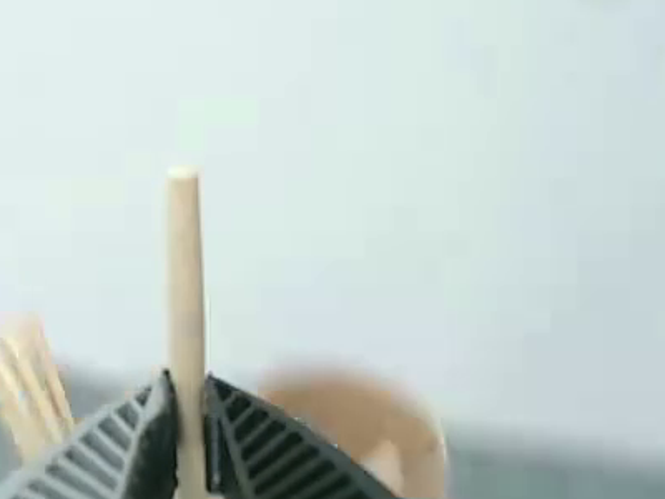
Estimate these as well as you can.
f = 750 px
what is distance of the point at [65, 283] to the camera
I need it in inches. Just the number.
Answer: 21.1
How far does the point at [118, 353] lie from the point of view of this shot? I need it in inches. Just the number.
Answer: 22.1
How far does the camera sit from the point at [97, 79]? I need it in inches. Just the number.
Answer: 19.1
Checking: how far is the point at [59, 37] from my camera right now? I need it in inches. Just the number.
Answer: 18.6
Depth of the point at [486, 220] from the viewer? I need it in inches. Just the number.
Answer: 21.8
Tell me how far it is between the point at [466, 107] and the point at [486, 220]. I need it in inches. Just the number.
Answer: 3.3
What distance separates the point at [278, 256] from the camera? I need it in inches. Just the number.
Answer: 21.5
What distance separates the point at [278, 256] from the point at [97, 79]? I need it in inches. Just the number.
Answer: 7.0
